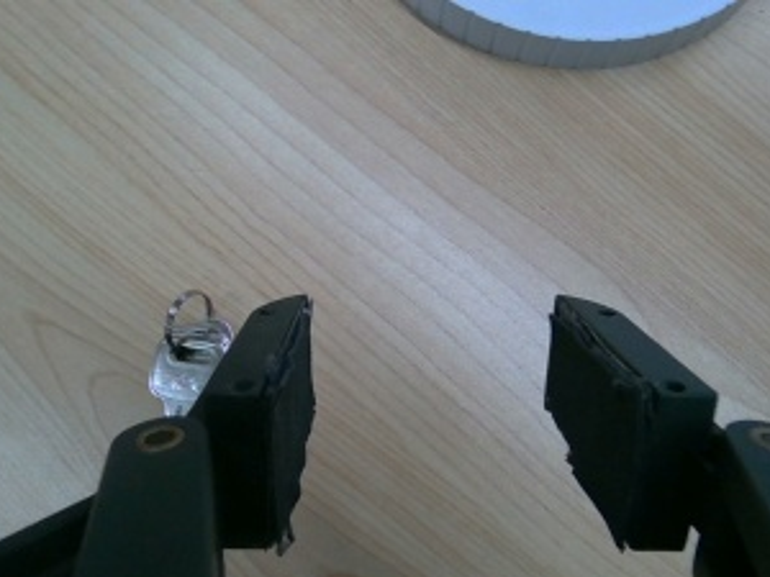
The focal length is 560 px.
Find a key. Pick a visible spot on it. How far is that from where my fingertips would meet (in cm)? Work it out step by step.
Where the fingertips would meet: pixel (428, 339), depth ≈ 11.2 cm
Key: pixel (193, 344), depth ≈ 17.6 cm
Ahead = object depth − fingertip depth = 17.6 − 11.2 = 6.4 cm
Right of the fingertips ≈ -6.9 cm
Down from the fingertips ≈ 0.5 cm
Straight-line distance = √(ahead² + right² + down²) = √(6.4² + (-6.9)² + 0.5²) = 9.4 cm
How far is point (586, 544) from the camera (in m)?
0.174
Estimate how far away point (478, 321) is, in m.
0.185
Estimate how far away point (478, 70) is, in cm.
19.9
